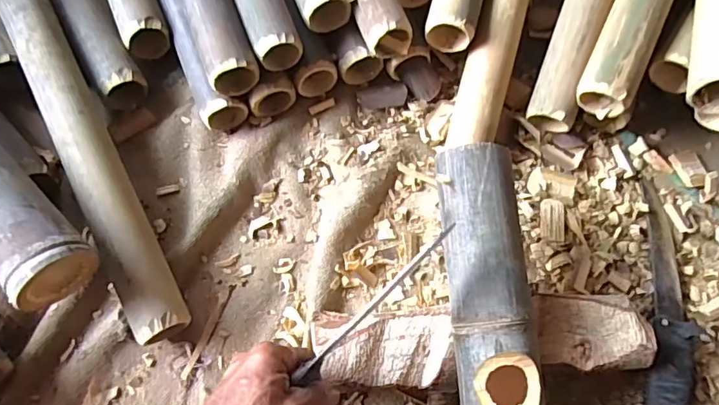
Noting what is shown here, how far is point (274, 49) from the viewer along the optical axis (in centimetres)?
54.8

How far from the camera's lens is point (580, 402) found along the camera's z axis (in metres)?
0.505

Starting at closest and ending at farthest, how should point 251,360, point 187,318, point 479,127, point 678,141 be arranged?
point 251,360, point 187,318, point 479,127, point 678,141

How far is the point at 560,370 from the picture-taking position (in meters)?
0.513

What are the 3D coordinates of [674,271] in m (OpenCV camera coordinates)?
(0.354, 0.078, 0.552)

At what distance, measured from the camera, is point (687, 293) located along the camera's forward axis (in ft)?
1.795

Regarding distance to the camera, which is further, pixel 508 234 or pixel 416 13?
pixel 416 13

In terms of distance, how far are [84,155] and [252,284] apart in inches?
8.58

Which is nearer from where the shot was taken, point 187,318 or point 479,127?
point 187,318

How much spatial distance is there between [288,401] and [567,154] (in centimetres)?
43.6

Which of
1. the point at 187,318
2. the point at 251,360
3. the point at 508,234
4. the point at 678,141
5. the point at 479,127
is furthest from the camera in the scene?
the point at 678,141

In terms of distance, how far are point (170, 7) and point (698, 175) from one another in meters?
0.670

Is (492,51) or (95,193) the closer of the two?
(95,193)

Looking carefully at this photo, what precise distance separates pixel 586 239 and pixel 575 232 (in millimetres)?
16

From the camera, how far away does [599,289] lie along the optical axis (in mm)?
546

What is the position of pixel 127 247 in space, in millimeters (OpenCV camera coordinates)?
(-229, 44, 494)

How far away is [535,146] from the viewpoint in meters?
0.595

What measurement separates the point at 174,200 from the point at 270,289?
157 millimetres

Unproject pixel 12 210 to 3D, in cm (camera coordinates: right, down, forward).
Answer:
(-30.7, 0.7, 44.6)

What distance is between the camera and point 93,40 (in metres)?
0.589

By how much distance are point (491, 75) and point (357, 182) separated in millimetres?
196

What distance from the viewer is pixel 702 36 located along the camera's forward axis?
491 mm

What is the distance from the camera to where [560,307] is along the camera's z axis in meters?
0.492
